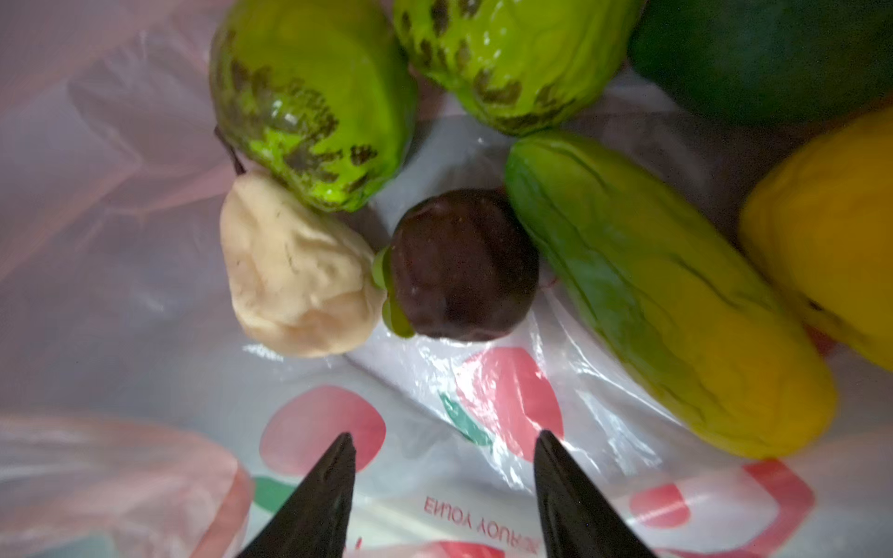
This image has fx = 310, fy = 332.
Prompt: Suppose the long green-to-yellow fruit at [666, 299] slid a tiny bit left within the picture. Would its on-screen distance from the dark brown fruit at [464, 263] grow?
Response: no

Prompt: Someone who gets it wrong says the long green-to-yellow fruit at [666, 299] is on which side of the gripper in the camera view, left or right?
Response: left

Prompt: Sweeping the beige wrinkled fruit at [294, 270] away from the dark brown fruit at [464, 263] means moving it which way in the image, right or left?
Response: left

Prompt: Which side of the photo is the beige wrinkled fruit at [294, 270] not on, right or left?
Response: right

